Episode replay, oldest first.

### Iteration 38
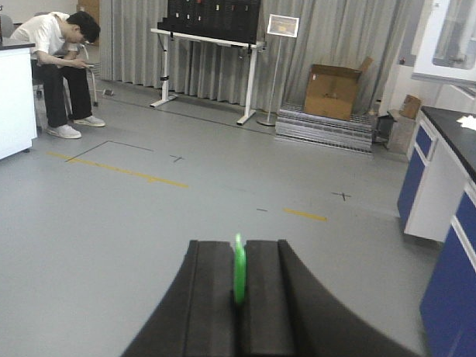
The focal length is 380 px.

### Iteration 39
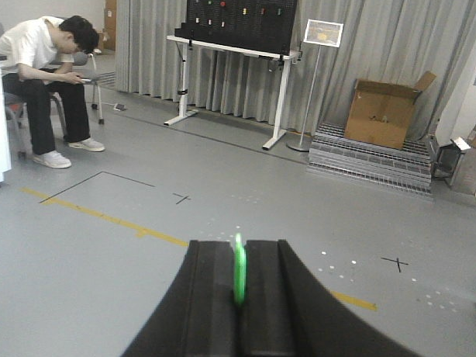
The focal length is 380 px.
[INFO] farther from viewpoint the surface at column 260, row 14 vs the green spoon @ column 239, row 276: the surface at column 260, row 14
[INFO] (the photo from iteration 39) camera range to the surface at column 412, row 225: 8.0 feet
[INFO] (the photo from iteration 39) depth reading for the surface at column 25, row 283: 5.3 feet
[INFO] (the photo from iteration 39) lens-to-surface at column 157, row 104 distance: 14.2 feet
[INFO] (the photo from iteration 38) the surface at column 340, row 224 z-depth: 7.8 feet
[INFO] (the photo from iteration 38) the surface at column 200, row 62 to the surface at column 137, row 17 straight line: 3.2 feet
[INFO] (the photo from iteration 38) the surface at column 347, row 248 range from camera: 7.0 feet
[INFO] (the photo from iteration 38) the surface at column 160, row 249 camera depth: 6.3 feet
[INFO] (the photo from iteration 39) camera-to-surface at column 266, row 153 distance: 10.8 feet
